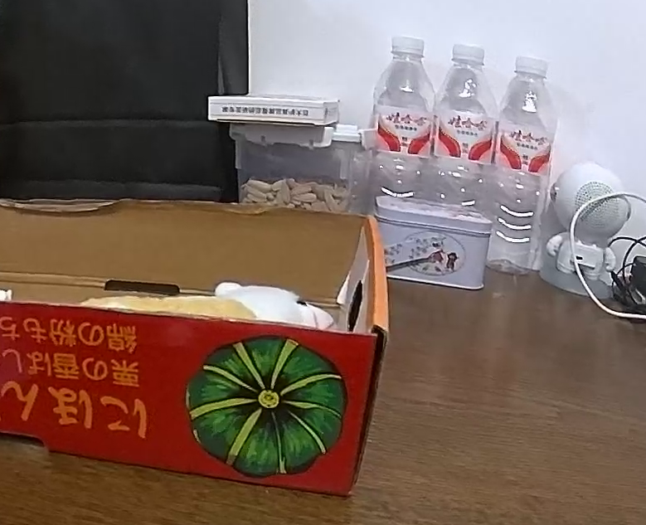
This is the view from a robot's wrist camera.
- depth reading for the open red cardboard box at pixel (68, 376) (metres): 0.222
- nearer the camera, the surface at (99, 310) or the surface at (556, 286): surface at (99, 310)
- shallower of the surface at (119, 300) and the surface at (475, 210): surface at (119, 300)
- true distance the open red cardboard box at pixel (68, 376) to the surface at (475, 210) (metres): 0.473
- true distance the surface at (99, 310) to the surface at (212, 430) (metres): 0.063
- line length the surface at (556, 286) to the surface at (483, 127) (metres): 0.172
